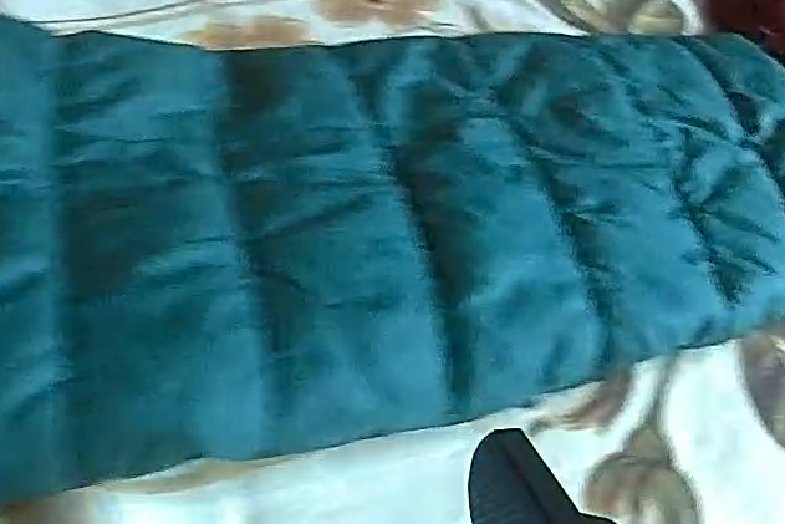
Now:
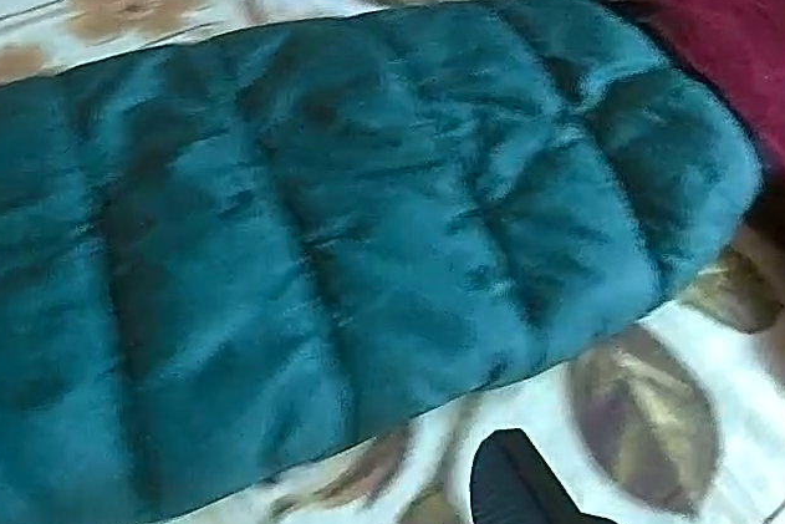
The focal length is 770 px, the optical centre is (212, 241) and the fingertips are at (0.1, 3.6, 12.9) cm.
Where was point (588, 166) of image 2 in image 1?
[763, 184]
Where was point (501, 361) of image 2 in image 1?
[706, 324]
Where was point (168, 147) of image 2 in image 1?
[446, 121]
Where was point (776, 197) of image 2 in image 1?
out of view
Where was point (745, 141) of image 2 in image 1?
out of view
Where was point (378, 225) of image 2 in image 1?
[618, 207]
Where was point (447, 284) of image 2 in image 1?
[670, 259]
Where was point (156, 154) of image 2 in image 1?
[437, 126]
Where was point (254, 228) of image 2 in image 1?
[526, 196]
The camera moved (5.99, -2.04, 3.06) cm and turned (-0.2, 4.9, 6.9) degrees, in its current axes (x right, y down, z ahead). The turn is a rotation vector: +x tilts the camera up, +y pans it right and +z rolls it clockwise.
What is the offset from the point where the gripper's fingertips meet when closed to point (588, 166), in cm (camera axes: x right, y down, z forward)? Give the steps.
In image 1: (763, 184)
Lens distortion: too large to triangulate
Depth by eye ≈ 19.6 cm
Right of the camera ≈ 10.5 cm
Down from the camera ≈ -2.1 cm
Offset = (right, down, depth) - fingertips = (10.5, -2.1, 19.6) - (0.1, 3.6, 12.9) = (10.4, -5.7, 6.7) cm
Between the fingers? no
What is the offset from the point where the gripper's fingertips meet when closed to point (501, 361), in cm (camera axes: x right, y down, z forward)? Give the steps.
In image 1: (706, 324)
Lens distortion: too large to triangulate
Depth by eye ≈ 16.9 cm
Right of the camera ≈ 6.7 cm
Down from the camera ≈ 2.8 cm
Offset = (right, down, depth) - fingertips = (6.7, 2.8, 16.9) - (0.1, 3.6, 12.9) = (6.6, -0.8, 4.0) cm
Between the fingers? no
